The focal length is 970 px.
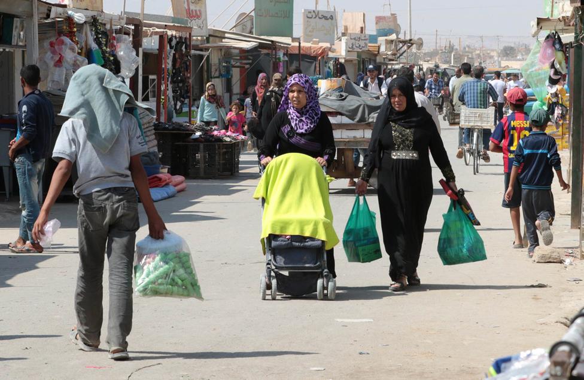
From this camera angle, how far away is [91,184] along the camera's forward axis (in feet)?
18.8

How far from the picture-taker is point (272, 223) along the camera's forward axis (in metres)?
7.57

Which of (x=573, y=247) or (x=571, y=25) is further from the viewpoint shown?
(x=571, y=25)

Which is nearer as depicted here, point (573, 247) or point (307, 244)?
point (307, 244)

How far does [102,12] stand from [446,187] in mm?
9536

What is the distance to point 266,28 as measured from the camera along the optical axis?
119 feet

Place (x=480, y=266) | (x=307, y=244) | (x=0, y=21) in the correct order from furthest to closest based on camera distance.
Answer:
1. (x=0, y=21)
2. (x=480, y=266)
3. (x=307, y=244)

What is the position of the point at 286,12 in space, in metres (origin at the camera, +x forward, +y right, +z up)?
(36.50, -0.21, 6.70)

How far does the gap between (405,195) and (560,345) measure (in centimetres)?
526

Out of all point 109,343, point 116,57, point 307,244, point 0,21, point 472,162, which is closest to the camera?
point 109,343

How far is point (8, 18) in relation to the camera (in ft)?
46.1

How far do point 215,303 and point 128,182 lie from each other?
6.76 ft

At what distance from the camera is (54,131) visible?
14.2 metres

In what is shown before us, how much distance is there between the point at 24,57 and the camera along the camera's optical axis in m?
15.8

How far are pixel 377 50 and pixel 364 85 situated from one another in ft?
102

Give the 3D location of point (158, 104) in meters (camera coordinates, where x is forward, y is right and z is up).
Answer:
(19.66, -2.71, 1.75)

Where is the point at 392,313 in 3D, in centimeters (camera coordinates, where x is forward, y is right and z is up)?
(715, 75, -92)

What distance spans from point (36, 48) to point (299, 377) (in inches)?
391

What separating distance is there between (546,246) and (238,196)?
6703 mm

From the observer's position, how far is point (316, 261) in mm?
7562

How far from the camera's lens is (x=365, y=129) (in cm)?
1479

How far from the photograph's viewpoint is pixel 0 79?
51.6 feet

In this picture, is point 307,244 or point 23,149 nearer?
point 307,244
